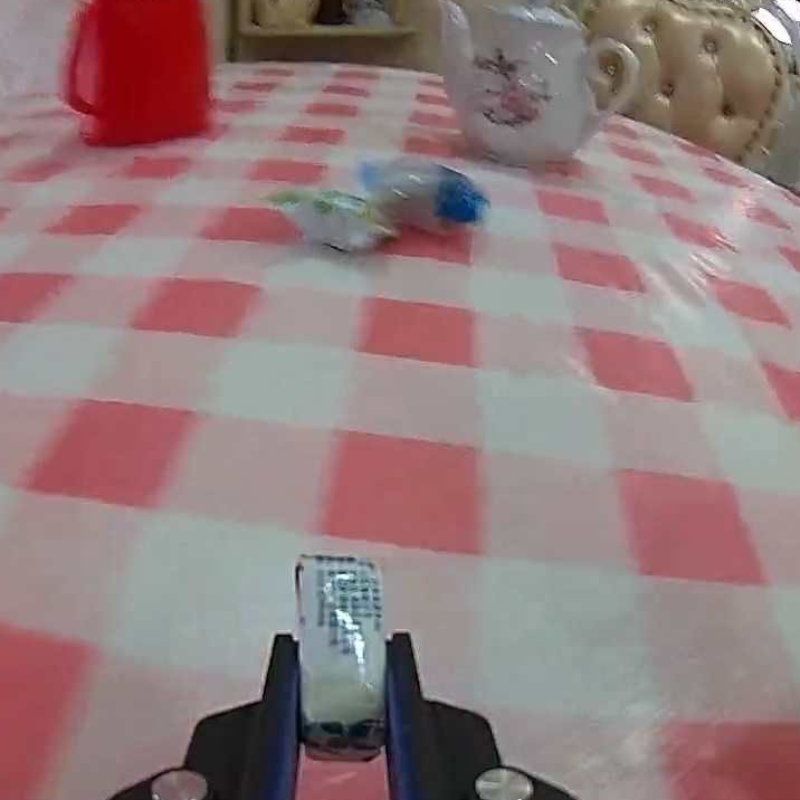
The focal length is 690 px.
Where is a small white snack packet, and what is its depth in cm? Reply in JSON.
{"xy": [341, 648], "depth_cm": 11.6}
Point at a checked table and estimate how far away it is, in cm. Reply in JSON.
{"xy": [126, 447], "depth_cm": 25.6}
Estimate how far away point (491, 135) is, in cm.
53.2
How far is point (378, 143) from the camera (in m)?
0.57
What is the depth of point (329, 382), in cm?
29.3
